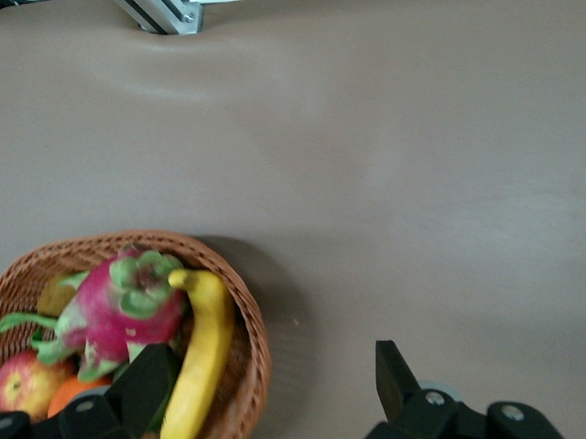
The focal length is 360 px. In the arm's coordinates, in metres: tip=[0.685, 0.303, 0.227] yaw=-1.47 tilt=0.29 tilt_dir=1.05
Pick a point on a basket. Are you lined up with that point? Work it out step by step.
Basket: pixel (241, 395)
Going straight down, the gripper lands at: (331, 287)
Error right in the image ~ -0.078 m
Error up in the image ~ -0.095 m
Image right, in the arm's axes = (cos(yaw), sin(yaw)) = (cos(-1.47), sin(-1.47)) = (0.101, -0.995)
Image up, in the arm's axes = (-sin(yaw), cos(yaw)) = (0.995, 0.101)
Move = error right * image right + error up * image up = -0.078 * (0.101, -0.995) + (-0.095) * (0.995, 0.101) = (-0.102, 0.068) m
New position = tip + move = (0.685, 0.303) + (-0.102, 0.068) = (0.583, 0.371) m
Distance to move = sqrt((-0.102)**2 + 0.068**2) = 0.123 m
Lined up (within 0.02 m)? 0.123 >= 0.02, so no
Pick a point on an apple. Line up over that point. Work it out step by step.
Apple: pixel (29, 383)
Going straight down, the gripper lands at: (331, 287)
Error right in the image ~ -0.280 m
Error up in the image ~ -0.085 m
Image right, in the arm's axes = (cos(yaw), sin(yaw)) = (cos(-1.47), sin(-1.47)) = (0.101, -0.995)
Image up, in the arm's axes = (-sin(yaw), cos(yaw)) = (0.995, 0.101)
Move = error right * image right + error up * image up = -0.280 * (0.101, -0.995) + (-0.085) * (0.995, 0.101) = (-0.113, 0.270) m
New position = tip + move = (0.685, 0.303) + (-0.113, 0.270) = (0.572, 0.573) m
Distance to move = sqrt((-0.113)**2 + 0.270**2) = 0.293 m
Lined up before the move (within 0.02 m)? 0.293 >= 0.02, so no
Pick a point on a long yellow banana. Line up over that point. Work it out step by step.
Long yellow banana: pixel (212, 302)
Going straight down, the gripper lands at: (331, 287)
Error right in the image ~ -0.101 m
Error up in the image ~ -0.006 m
Image right, in the arm's axes = (cos(yaw), sin(yaw)) = (cos(-1.47), sin(-1.47)) = (0.101, -0.995)
Image up, in the arm's axes = (-sin(yaw), cos(yaw)) = (0.995, 0.101)
Move = error right * image right + error up * image up = -0.101 * (0.101, -0.995) + (-0.006) * (0.995, 0.101) = (-0.016, 0.100) m
New position = tip + move = (0.685, 0.303) + (-0.016, 0.100) = (0.669, 0.403) m
Distance to move = sqrt((-0.016)**2 + 0.100**2) = 0.101 m
Lined up before the move (within 0.02 m)? 0.101 >= 0.02, so no
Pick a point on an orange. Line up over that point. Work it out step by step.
Orange: pixel (71, 386)
Going straight down, the gripper lands at: (331, 287)
Error right in the image ~ -0.239 m
Error up in the image ~ -0.087 m
Image right, in the arm's axes = (cos(yaw), sin(yaw)) = (cos(-1.47), sin(-1.47)) = (0.101, -0.995)
Image up, in the arm's axes = (-sin(yaw), cos(yaw)) = (0.995, 0.101)
Move = error right * image right + error up * image up = -0.239 * (0.101, -0.995) + (-0.087) * (0.995, 0.101) = (-0.111, 0.229) m
New position = tip + move = (0.685, 0.303) + (-0.111, 0.229) = (0.574, 0.532) m
Distance to move = sqrt((-0.111)**2 + 0.229**2) = 0.254 m
Lined up before the move (within 0.02 m)? 0.254 >= 0.02, so no
